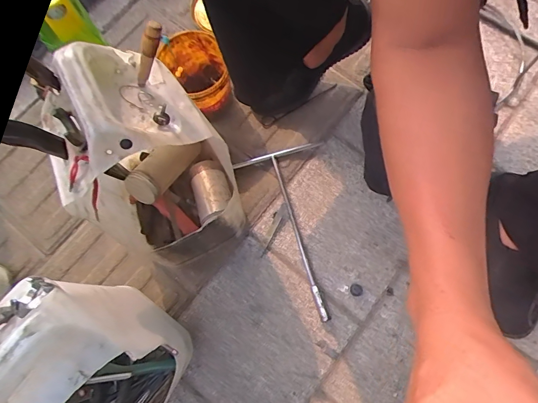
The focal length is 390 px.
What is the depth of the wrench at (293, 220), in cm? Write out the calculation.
Edge pixels: (313, 143), (322, 322)
True size parallel to the image plane: about 31.7 cm
Size in the image = sqrt((322 - 313)^2 + (322 - 143)^2) = 179 px
Distance from the camera = focal length * true size / size in the image = 390 * 31.7 / 179 = 69.1 cm
